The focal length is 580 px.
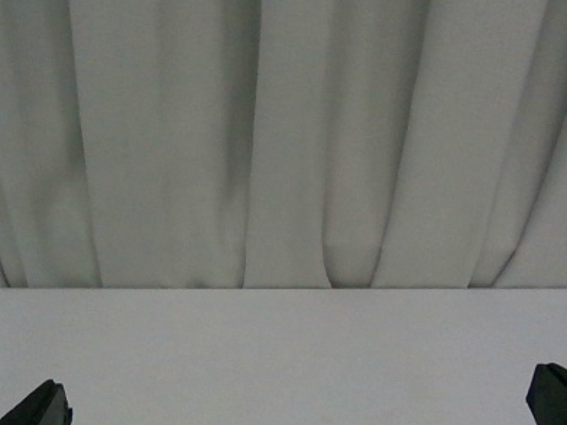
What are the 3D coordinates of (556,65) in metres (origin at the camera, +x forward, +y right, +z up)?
(0.489, 0.216, 0.116)

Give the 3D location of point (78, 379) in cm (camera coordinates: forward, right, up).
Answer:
(46.0, -17.1, -14.0)

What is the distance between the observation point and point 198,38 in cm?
44.3

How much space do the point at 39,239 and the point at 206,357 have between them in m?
0.199

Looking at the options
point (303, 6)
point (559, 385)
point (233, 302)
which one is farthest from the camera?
point (233, 302)

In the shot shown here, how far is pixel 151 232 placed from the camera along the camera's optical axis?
1.737 ft

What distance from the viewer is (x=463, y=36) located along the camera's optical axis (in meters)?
0.444

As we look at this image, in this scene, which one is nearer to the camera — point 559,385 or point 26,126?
point 559,385

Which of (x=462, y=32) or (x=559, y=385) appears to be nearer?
(x=559, y=385)

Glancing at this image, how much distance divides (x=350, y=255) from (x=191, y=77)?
23.2cm

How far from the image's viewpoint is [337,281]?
0.593 m

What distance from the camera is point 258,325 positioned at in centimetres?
53.7

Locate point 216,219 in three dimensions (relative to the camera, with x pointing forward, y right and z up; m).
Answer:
(0.531, -0.063, -0.006)

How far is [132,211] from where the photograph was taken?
51.3 cm

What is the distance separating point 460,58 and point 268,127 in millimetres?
153

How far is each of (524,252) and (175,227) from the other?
33.7cm

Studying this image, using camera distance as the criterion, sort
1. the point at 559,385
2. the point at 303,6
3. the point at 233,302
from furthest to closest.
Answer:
the point at 233,302, the point at 303,6, the point at 559,385

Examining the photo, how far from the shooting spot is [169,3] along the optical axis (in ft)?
1.394

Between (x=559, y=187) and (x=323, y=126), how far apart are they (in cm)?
22.0

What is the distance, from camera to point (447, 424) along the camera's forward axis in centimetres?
44.4

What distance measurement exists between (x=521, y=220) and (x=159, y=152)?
34.0cm

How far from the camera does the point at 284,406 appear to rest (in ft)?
1.471

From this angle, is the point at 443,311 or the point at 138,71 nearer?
the point at 138,71
